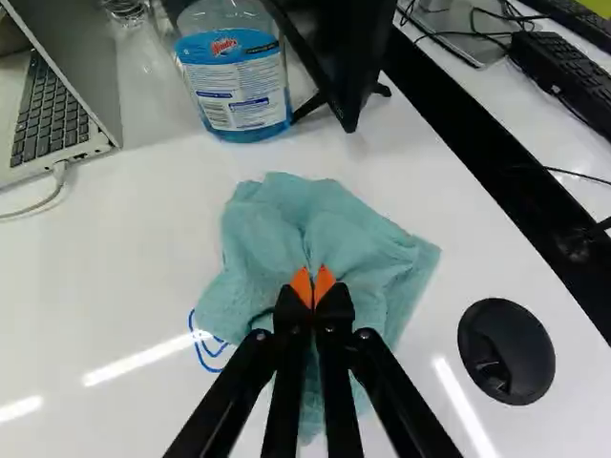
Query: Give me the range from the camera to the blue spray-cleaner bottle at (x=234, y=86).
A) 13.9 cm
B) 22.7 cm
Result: B)
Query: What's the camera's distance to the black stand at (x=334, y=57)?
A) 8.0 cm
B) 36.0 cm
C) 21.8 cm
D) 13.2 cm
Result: C)
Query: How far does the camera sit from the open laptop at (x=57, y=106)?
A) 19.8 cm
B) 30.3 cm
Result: B)
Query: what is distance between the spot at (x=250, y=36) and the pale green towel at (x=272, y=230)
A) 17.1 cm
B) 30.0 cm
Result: A)
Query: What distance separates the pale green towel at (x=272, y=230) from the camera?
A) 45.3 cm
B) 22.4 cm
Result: B)
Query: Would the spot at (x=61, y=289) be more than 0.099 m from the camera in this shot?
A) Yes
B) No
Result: A)
